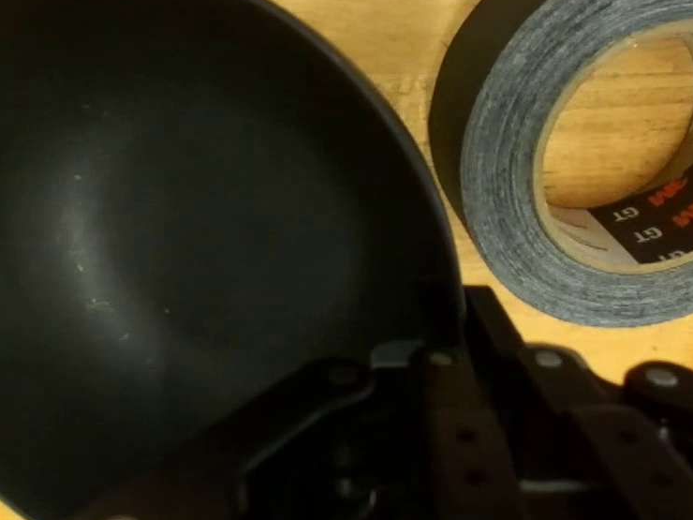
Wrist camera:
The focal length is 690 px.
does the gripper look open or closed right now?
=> it looks mostly closed, with its jaws close together.
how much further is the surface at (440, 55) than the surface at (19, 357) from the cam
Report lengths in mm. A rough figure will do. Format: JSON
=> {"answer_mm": 55}
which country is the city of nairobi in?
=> nairobi is in kenya.
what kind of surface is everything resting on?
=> a light wooden surface
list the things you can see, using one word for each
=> bowl, tape, gripper
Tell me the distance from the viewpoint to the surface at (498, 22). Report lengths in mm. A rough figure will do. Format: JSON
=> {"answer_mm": 210}
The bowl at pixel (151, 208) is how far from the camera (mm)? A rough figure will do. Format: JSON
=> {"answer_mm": 191}
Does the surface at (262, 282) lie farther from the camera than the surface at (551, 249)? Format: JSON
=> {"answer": false}
